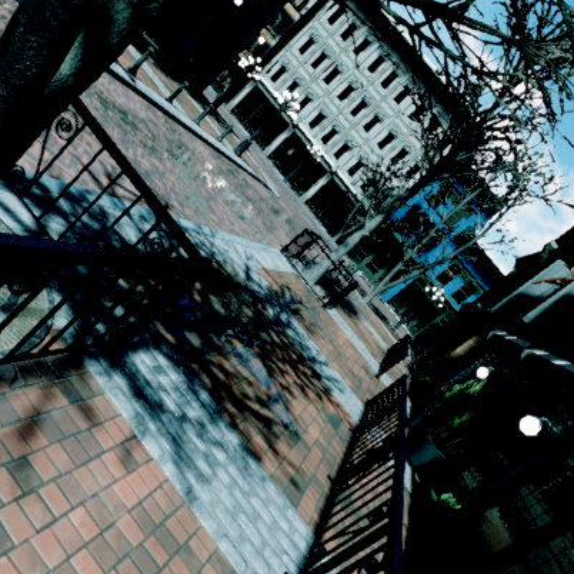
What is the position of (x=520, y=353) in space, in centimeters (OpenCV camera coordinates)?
(608, 177, 1160)

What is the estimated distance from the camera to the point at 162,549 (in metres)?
2.69

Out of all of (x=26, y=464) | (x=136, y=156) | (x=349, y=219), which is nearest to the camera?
(x=26, y=464)

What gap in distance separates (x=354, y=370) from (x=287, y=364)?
400 centimetres

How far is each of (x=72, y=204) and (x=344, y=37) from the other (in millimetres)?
38172

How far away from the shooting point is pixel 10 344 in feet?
9.56

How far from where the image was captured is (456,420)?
336 inches

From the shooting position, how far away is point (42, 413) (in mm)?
2757

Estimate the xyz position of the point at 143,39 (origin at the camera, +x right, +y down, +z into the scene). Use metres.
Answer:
(-5.29, -9.04, 18.21)

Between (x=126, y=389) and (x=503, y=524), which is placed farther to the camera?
(x=503, y=524)

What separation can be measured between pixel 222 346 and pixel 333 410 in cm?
265

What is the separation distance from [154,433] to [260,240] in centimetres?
979

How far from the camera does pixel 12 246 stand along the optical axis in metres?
1.88

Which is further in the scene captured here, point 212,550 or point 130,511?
point 212,550

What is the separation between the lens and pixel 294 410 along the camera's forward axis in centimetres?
596

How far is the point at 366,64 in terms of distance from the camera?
37.3 m

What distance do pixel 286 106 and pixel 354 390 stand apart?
1521 centimetres

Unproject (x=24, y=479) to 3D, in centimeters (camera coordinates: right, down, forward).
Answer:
(-139, 103, 236)

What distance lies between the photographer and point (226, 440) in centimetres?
410

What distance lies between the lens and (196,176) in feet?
38.8

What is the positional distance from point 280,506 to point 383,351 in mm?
13235

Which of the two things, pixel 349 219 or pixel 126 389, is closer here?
pixel 126 389

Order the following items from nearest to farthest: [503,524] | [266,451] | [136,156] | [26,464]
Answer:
[26,464] → [266,451] → [503,524] → [136,156]
